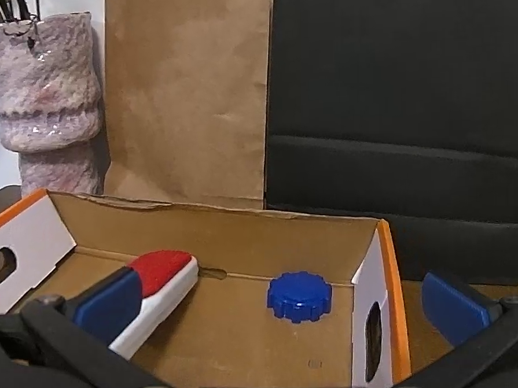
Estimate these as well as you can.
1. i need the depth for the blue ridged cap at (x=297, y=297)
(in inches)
13.2 in
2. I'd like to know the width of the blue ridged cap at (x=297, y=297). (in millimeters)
53 mm
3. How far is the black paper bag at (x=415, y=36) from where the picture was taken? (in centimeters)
32.9 cm
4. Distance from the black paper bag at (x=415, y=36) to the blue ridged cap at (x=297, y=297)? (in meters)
0.233 m
